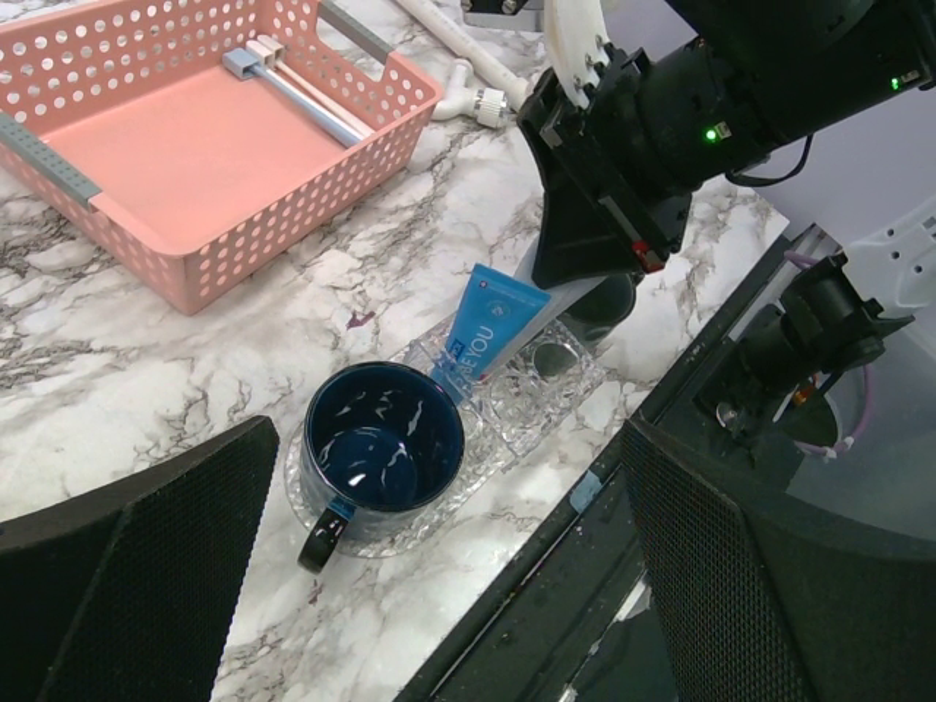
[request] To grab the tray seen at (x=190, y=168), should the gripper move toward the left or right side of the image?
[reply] Left
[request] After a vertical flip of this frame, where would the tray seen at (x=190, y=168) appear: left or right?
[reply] Left
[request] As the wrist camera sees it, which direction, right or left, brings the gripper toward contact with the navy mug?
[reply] Left
